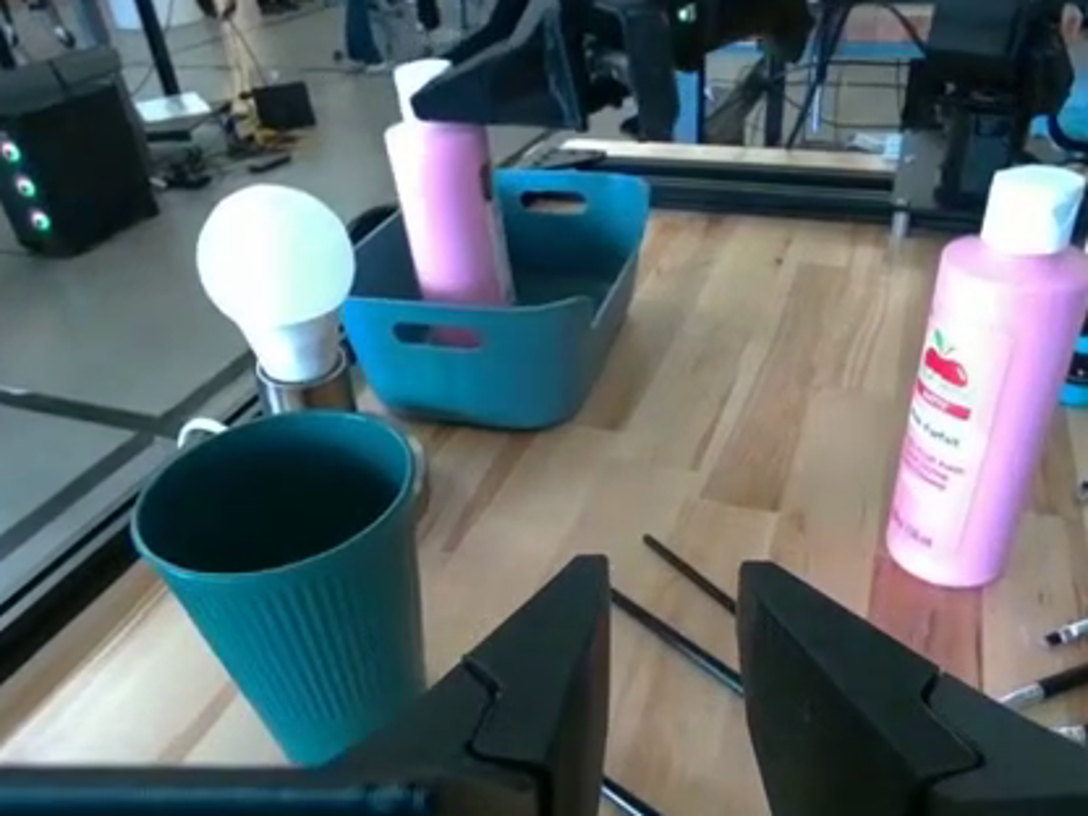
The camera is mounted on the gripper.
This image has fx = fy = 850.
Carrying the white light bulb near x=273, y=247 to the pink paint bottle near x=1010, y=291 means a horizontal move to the right in the frame.
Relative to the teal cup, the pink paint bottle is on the right in the image.
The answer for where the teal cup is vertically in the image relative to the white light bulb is down.
